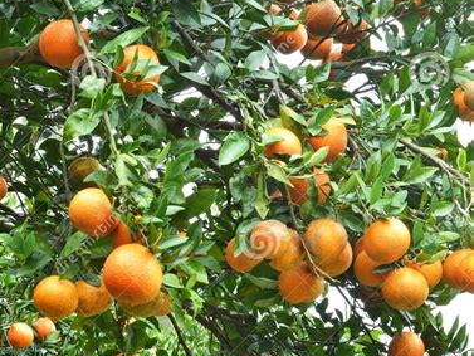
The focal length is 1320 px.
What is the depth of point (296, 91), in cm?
193.5
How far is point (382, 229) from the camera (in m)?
1.769
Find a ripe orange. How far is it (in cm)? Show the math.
Location: (132, 274)
Edge pixels: (110, 254), (157, 294)
Apparent span = sqrt((157 - 110)^2 + (294 - 254)^2) = 62 px
Actual span: about 7.5 cm
Depth = focal length * actual span / apparent span = 1320 * 7.5 / 62 = 159.7 cm
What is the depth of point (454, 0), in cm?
206.9
